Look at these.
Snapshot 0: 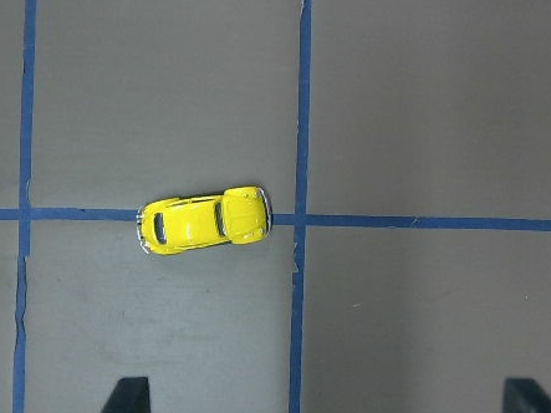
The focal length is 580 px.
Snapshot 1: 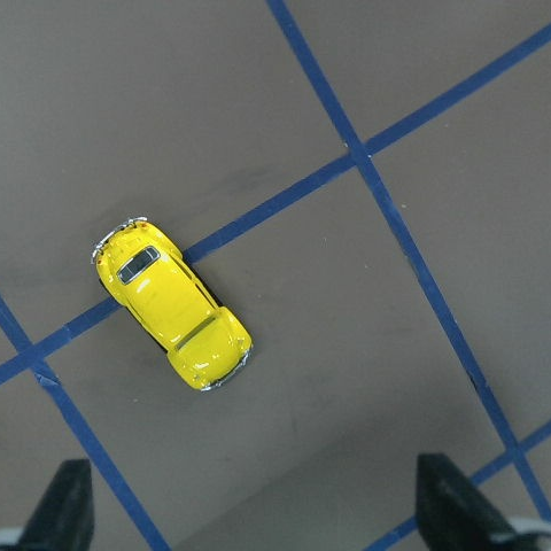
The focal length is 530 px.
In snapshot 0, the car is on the left.
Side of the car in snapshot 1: left.
